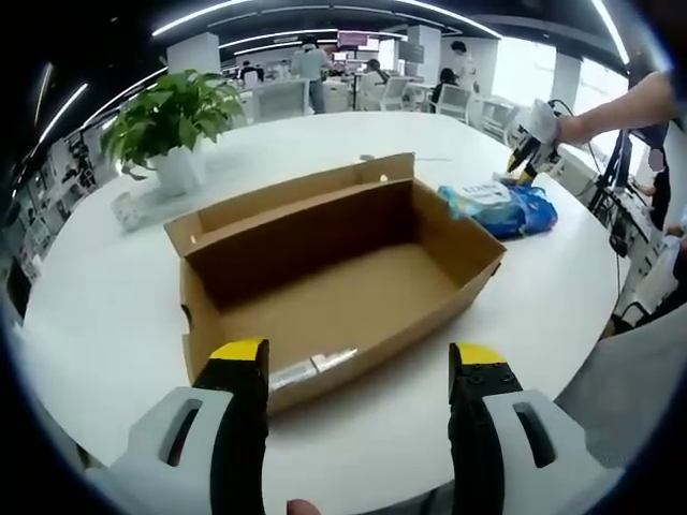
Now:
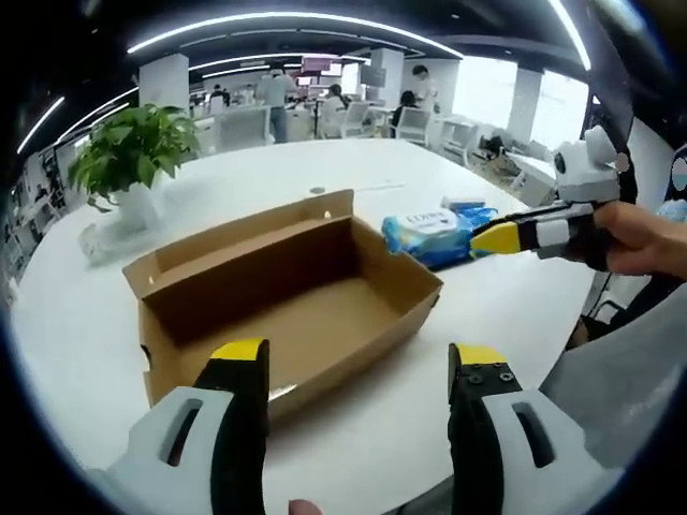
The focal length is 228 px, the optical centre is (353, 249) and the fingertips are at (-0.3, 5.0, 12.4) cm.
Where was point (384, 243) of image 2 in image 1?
[447, 206]
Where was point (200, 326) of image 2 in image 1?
[244, 288]
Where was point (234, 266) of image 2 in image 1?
[284, 226]
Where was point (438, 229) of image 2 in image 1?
[494, 200]
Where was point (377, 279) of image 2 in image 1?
[435, 245]
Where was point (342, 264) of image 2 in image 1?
[398, 229]
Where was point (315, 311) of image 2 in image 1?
[367, 278]
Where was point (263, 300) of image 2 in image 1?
[311, 264]
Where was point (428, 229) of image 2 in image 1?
[485, 199]
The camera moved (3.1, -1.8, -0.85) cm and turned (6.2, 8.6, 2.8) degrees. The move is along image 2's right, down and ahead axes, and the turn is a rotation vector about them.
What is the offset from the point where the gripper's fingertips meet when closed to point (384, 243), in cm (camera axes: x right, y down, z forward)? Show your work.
Match in image 1: (447, 206)
Lens distortion: too large to triangulate
Estimated depth ≈ 27.2 cm
Right of the camera = (x − centre x) × depth ÷ focal length = (384 − 353) × 27.2 ÷ 228 = 3.7 cm
Down from the camera = (y − centre y) × depth ÷ focal length = (243 − 249) × 27.2 ÷ 228 = -0.7 cm
Offset = (right, down, depth) − fingertips = (3.7, -0.7, 27.2) − (-0.3, 5.0, 12.4) = (4.0, -5.7, 14.8) cm
Would closing now pinch that exact spot? no
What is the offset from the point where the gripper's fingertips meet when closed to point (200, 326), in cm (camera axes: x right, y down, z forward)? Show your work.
Match in image 1: (244, 288)
Lens distortion: too large to triangulate
Estimated depth ≈ 22.8 cm
Right of the camera ≈ -19.3 cm
Down from the camera ≈ 9.8 cm
Offset = (right, down, depth) − fingertips = (-19.3, 9.8, 22.8) − (-0.3, 5.0, 12.4) = (-19.0, 4.8, 10.4) cm
Would closing now pinch that exact spot? no
